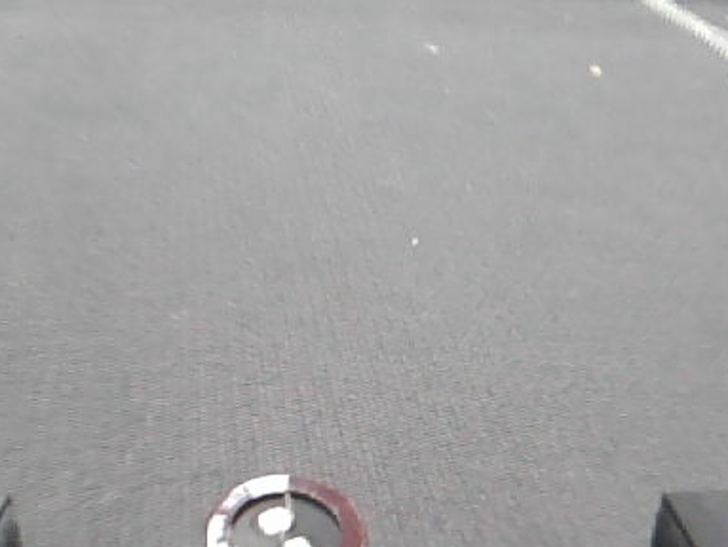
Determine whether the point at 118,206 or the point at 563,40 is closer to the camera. the point at 118,206
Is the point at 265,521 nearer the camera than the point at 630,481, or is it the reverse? the point at 265,521
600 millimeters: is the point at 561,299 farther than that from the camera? no
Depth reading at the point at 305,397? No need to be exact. 273 millimeters
